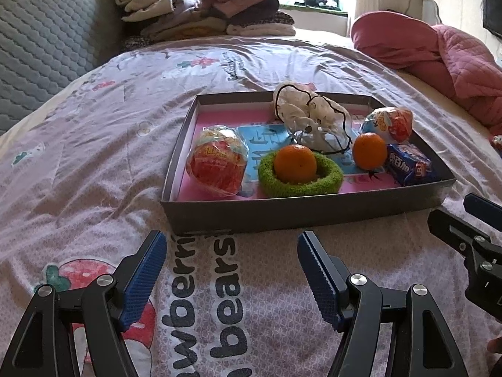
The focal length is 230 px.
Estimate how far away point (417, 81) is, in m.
0.544
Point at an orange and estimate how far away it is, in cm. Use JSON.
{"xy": [296, 165], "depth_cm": 19.1}
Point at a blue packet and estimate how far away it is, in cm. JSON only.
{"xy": [410, 166], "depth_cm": 18.4}
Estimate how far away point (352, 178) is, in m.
0.215
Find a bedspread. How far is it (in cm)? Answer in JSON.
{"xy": [67, 203], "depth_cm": 20.4}
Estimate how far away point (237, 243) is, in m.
0.169
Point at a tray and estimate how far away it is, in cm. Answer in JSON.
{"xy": [365, 197], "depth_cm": 15.9}
